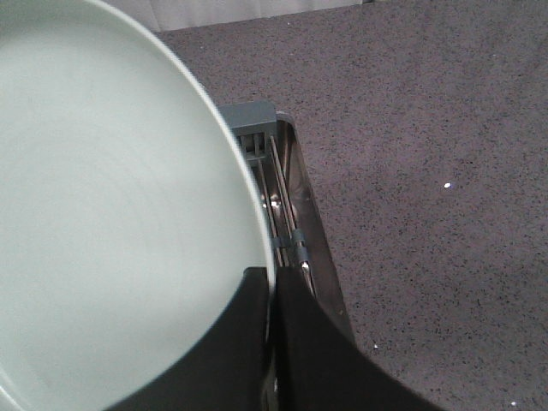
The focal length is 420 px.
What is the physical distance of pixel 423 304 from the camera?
0.394m

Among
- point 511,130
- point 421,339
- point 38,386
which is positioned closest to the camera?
point 38,386

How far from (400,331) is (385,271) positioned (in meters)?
0.056

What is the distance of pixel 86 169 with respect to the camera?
0.143 meters

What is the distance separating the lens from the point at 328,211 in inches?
17.59

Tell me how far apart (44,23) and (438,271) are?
377 mm

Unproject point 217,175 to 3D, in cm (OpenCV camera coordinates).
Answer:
(-1.9, -0.6, 13.1)

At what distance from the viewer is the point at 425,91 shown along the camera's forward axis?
52.8cm

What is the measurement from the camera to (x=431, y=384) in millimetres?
360

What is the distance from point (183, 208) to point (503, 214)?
398 millimetres

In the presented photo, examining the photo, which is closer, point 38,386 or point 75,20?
point 75,20

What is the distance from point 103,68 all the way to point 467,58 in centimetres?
53.0

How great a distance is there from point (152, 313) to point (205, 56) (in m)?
0.489

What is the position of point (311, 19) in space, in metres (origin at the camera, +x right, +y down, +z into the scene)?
(0.046, -0.248, 0.603)

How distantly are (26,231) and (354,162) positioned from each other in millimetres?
372

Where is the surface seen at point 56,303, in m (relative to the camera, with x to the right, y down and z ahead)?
(-0.078, 0.038, 0.151)

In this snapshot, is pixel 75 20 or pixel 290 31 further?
pixel 290 31

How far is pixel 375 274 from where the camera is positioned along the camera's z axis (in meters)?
0.410

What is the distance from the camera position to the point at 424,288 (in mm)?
402

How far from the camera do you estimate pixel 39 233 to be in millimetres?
151

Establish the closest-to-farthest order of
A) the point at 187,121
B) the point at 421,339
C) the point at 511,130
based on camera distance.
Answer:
the point at 187,121 < the point at 421,339 < the point at 511,130

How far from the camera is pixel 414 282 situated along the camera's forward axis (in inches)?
15.93

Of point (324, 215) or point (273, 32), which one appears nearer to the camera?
point (324, 215)
